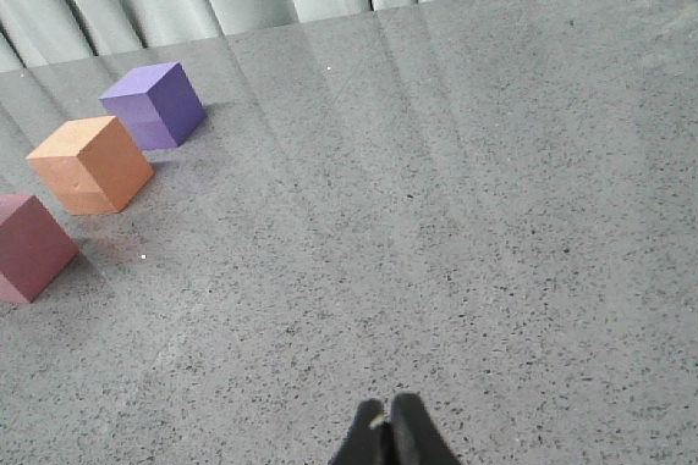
Someone sharing the camera's viewpoint is told to glance toward the orange cube seen at [93, 165]. With 12 o'clock straight ahead, should they glance nearer 9 o'clock or 3 o'clock?
9 o'clock.
After a vertical flip (top swapped with bottom), which half of the image would the orange cube seen at [93, 165] be in, left or right?
Left.
Suppose the robot wants the purple cube seen at [155, 103] dead centre in its view. Should it rotate the camera left or right?
Left.
